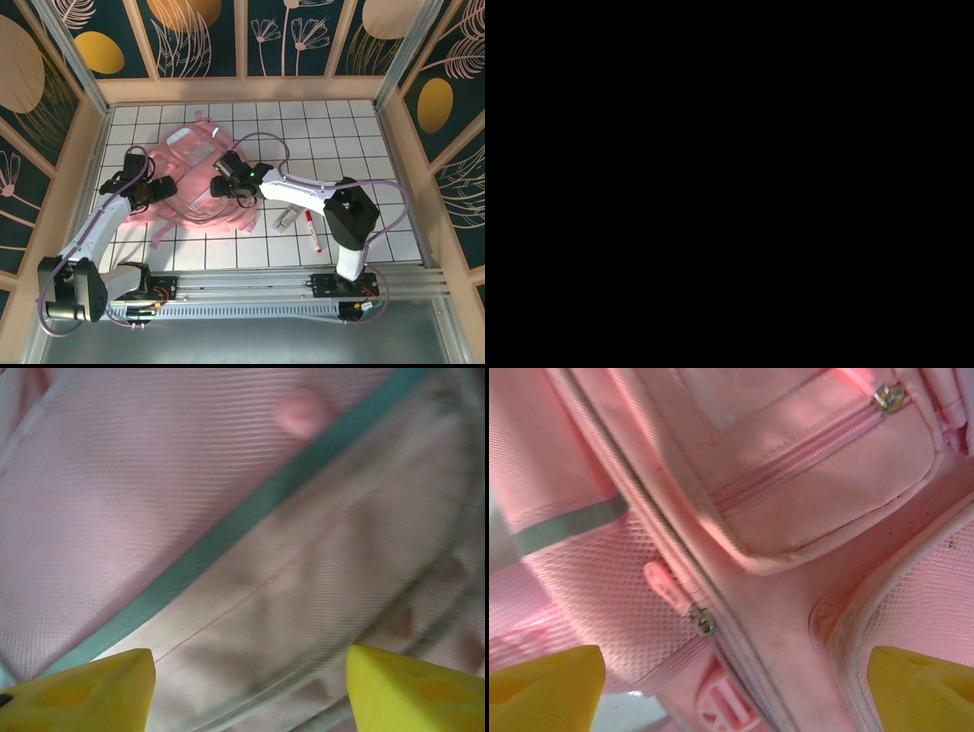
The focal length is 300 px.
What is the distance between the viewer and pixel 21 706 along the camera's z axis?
0.061 m

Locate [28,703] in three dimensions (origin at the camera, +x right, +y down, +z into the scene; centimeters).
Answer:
(-4.5, 3.2, 6.2)

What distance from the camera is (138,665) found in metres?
0.082

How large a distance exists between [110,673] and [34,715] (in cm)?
1.8

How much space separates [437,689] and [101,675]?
81 mm

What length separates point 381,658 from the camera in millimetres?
78

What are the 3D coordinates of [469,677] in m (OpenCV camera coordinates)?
(0.052, 0.029, 0.068)

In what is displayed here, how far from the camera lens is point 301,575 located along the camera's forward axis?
11.0 cm

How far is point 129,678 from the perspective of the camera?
77 mm

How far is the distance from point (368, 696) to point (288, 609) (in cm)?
4.0

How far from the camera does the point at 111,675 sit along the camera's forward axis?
2.88 inches

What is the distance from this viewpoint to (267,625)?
0.371 feet

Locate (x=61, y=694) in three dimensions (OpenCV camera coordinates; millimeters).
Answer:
(-43, 34, 71)

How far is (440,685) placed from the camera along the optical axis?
2.71 inches

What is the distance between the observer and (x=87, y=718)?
58mm
